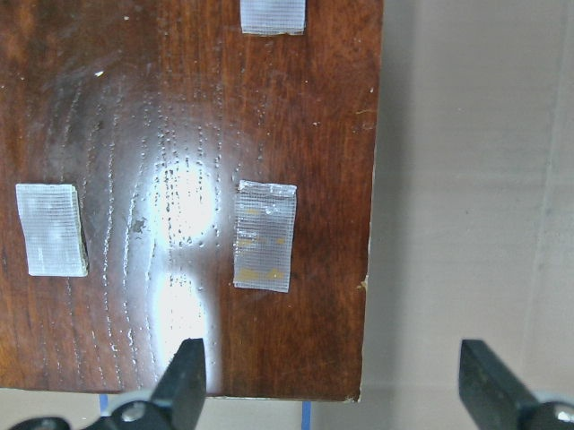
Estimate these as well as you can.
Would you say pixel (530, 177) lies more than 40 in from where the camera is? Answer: no
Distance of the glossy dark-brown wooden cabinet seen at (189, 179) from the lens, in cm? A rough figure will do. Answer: The glossy dark-brown wooden cabinet seen at (189, 179) sits about 22 cm away.
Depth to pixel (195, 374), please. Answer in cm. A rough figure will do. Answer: It's 13 cm away.
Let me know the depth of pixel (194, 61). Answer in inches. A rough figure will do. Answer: I'd say 8 in.
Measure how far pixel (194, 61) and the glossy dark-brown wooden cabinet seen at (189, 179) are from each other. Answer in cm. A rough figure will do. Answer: Approximately 6 cm.
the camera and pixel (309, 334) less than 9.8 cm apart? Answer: no
